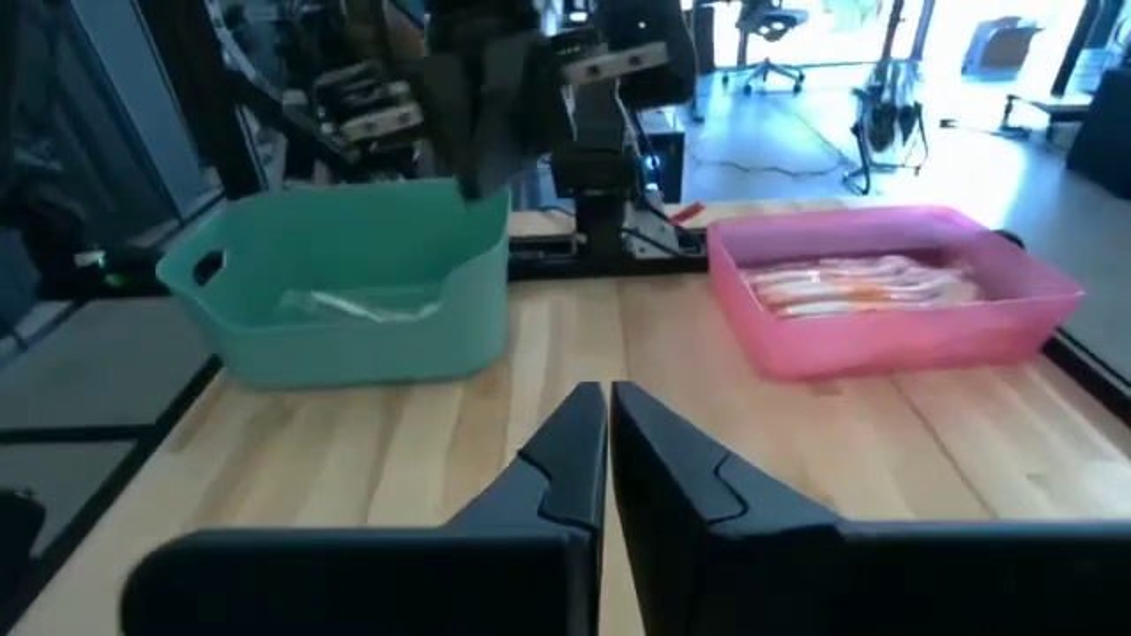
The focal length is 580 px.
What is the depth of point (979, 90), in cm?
357.7
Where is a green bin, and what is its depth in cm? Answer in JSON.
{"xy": [336, 281], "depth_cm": 60.8}
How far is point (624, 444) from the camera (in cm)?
9.2
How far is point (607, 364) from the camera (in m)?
0.501
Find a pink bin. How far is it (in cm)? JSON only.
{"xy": [992, 333], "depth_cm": 44.9}
